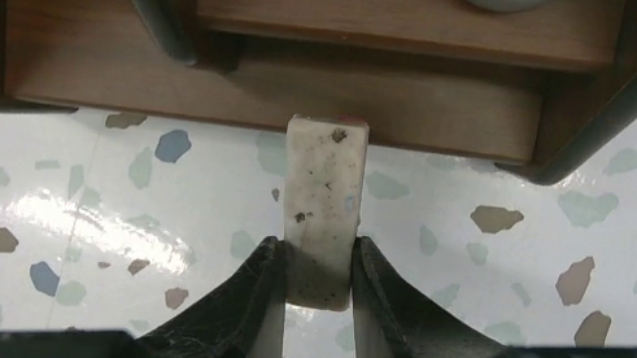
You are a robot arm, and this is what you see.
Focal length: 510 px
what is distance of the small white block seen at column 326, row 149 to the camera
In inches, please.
It's about 5 inches away.
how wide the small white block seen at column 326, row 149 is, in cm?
I'd estimate 2 centimeters.
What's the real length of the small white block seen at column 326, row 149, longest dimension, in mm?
Maybe 51 millimeters.
